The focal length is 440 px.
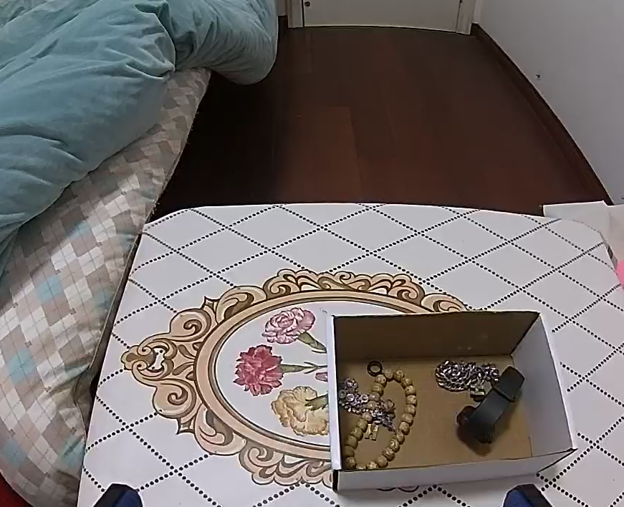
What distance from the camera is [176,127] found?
693 mm

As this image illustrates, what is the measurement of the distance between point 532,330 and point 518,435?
9.2 centimetres

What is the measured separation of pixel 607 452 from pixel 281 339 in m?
0.33

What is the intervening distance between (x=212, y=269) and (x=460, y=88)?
1.51 metres

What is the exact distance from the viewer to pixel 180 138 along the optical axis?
688 millimetres

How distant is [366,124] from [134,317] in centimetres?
116.3

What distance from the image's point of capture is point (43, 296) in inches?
15.91

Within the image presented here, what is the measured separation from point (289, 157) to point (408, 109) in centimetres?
49.1

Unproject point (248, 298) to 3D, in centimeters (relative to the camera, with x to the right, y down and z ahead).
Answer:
(-6.2, 4.4, 42.8)

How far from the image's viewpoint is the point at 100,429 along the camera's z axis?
0.34 meters

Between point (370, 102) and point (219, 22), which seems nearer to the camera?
point (219, 22)

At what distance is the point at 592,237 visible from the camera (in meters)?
0.48

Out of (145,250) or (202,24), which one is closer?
(145,250)

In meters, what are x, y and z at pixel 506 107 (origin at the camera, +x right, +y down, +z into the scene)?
(0.730, -0.606, 1.533)

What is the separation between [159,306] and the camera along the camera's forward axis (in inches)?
16.81

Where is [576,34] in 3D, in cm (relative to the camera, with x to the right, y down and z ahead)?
(83.4, -78.5, 113.5)

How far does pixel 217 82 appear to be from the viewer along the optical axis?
5.472 ft

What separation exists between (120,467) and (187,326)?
14.9 cm

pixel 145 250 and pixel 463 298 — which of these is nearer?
pixel 463 298

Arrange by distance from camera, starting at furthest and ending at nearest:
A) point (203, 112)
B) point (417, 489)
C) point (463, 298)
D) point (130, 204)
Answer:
point (203, 112)
point (130, 204)
point (463, 298)
point (417, 489)

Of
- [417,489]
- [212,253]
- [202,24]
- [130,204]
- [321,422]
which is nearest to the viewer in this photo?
[417,489]

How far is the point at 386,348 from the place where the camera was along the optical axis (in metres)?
0.36

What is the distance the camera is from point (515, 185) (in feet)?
4.00
